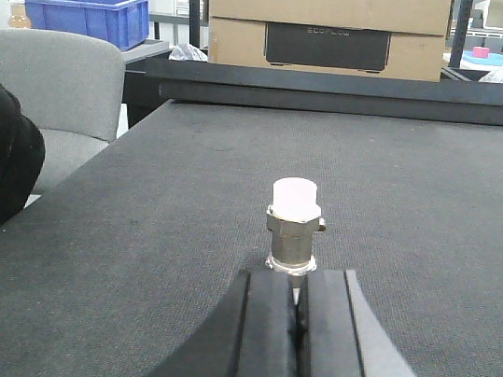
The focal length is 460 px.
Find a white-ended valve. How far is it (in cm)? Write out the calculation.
Location: (295, 218)
Edges: (295, 275), (297, 177)
Span in pixels = √((297 - 295)² + (275 - 177)²) = 98 px
Real span ≈ 7.8 cm
Distance from the camera = focal length × real span / span in pixels = 460 × 7.8 / 98 = 36.6 cm
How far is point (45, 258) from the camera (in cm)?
40.8
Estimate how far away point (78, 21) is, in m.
1.440
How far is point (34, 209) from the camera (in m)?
0.494
